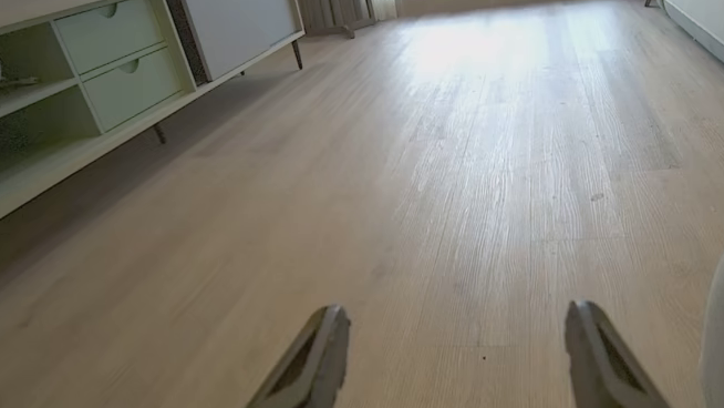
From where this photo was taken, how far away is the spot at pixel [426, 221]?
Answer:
about 119.1 cm
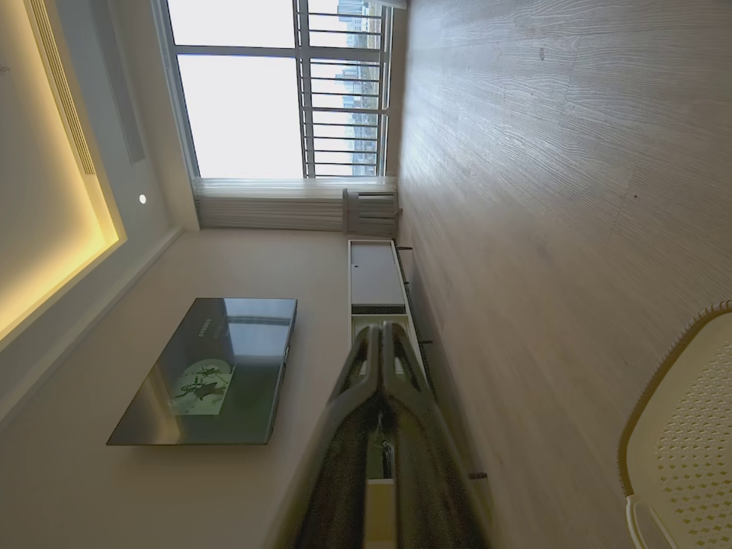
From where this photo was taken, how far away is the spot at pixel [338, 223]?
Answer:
about 366.7 cm
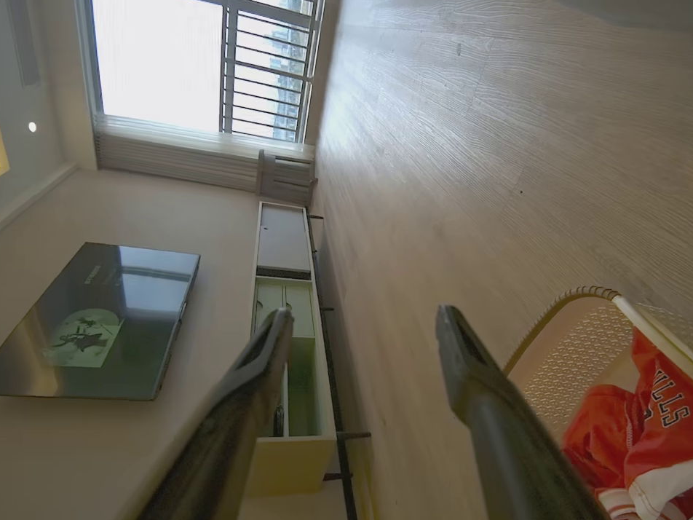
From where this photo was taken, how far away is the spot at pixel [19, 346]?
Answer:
about 165.2 cm
